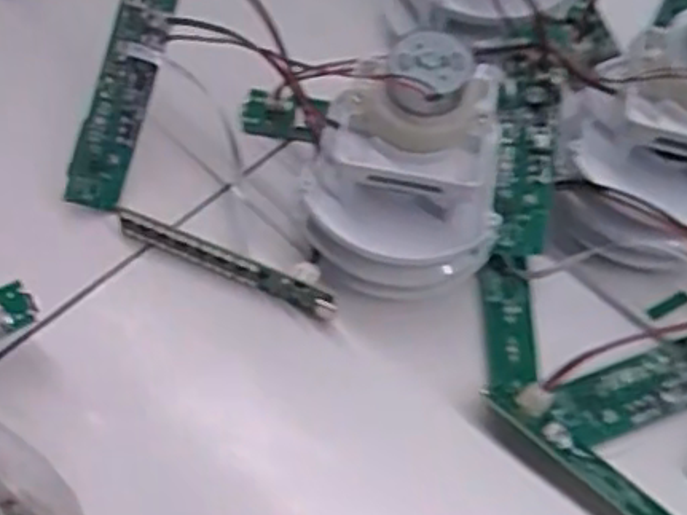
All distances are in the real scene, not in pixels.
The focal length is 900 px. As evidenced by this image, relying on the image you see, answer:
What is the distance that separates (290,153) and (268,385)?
0.295 ft

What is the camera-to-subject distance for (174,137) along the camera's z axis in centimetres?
33.9

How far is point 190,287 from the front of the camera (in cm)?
31.4

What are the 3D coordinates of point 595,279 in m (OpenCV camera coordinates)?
(0.086, 0.008, 0.325)

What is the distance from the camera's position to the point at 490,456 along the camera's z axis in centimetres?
29.9

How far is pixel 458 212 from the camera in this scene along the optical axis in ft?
0.958

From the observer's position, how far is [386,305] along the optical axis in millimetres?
307

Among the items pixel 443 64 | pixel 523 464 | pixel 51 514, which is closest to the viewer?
pixel 51 514

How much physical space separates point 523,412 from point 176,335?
11.9cm

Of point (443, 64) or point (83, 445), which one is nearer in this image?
point (443, 64)

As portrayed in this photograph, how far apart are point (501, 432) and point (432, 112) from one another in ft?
0.343

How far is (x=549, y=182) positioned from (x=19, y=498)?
20.0cm

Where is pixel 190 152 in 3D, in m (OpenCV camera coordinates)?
(-0.059, -0.040, 0.343)

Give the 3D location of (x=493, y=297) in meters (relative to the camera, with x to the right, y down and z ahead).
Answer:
(0.050, 0.014, 0.318)

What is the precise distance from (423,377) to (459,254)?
0.043 m

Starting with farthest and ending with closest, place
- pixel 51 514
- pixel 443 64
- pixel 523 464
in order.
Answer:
pixel 523 464
pixel 443 64
pixel 51 514

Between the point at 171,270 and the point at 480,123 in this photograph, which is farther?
the point at 171,270

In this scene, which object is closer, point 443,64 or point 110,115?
point 443,64

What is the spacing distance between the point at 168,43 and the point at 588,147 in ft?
0.480

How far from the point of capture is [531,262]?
1.026ft

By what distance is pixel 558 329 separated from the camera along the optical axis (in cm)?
33.1

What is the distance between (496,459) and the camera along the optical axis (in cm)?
29.8

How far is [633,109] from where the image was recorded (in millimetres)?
300
